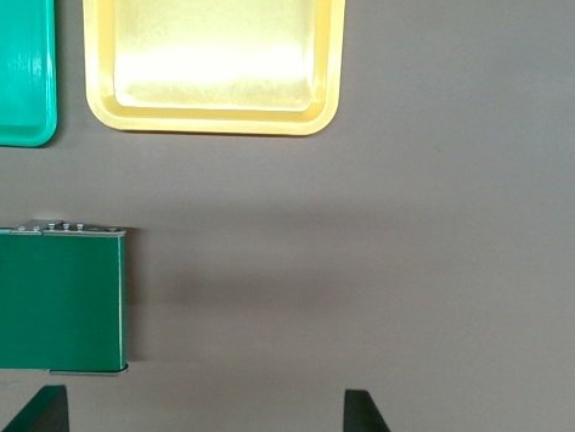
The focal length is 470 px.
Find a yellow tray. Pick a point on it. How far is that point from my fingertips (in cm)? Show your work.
Where the fingertips would meet: at (210, 400), depth ≈ 16.4 cm
Yellow tray: at (215, 32), depth ≈ 50.4 cm
Forward = object depth - fingertip depth = 50.4 - 16.4 = 34.0 cm
Right of the fingertips ≈ -1.7 cm
Down from the fingertips ≈ -27.2 cm
Straight-line distance = √(forward² + right² + down²) = √(34.0² + (-1.7)² + (-27.2)²) = 43.6 cm
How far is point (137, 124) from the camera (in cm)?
50.2
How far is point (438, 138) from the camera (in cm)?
53.3
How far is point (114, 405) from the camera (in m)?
0.593
